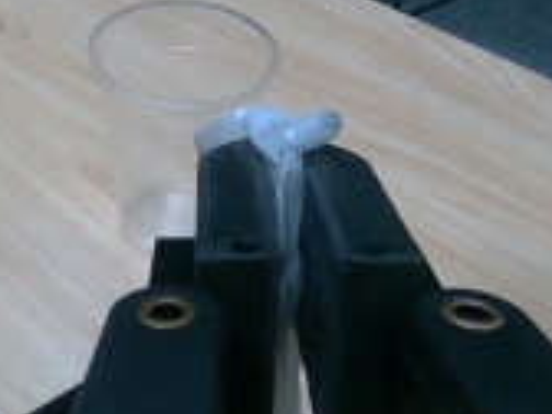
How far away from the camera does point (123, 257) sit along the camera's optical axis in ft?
1.005

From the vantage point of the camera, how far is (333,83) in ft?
1.366

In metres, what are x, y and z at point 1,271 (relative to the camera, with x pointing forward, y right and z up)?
(0.292, -0.115, -0.027)

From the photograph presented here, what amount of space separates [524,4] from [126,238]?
1.679 meters

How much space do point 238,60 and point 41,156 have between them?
0.393 feet

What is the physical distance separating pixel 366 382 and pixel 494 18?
175.6cm

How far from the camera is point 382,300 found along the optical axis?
3.08 inches

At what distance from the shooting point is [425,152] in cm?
38.3

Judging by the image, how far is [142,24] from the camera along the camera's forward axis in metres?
0.278

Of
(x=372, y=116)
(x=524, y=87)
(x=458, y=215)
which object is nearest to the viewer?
(x=458, y=215)

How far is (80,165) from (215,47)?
98 millimetres

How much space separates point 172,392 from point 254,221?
2.9 cm

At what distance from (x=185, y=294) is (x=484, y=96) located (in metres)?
0.383

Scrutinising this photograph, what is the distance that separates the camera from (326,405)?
0.272 ft

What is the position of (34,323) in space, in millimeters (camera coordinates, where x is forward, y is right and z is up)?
(277, -96, -46)

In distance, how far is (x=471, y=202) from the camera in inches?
14.30

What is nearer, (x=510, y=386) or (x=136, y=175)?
(x=510, y=386)

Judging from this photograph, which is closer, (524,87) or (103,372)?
(103,372)

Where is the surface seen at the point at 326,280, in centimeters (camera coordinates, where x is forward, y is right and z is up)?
(8.2, 0.6, -0.8)

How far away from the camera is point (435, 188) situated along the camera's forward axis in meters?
0.366

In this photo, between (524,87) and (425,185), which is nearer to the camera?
(425,185)

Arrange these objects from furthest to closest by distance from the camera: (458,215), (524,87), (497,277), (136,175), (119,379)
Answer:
1. (524,87)
2. (458,215)
3. (497,277)
4. (136,175)
5. (119,379)

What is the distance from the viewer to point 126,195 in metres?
0.291
